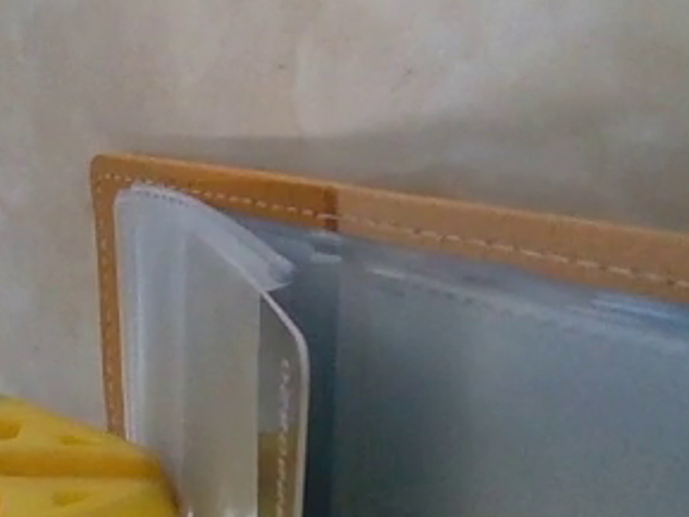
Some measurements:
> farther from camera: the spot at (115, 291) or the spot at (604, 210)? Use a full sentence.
Of the spot at (115, 291) and the spot at (604, 210), the more distant from the viewpoint is the spot at (115, 291).
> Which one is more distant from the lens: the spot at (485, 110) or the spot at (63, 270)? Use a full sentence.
In terms of distance to the camera, between the spot at (485, 110) and the spot at (63, 270) the larger belongs to the spot at (63, 270).
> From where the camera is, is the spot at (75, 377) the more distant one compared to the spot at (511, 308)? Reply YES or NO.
YES.
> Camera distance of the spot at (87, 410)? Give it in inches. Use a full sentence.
The estimated depth of the spot at (87, 410) from the camera is 6.6 inches.
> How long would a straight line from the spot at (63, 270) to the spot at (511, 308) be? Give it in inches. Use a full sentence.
The direct distance between the spot at (63, 270) and the spot at (511, 308) works out to 3.8 inches.
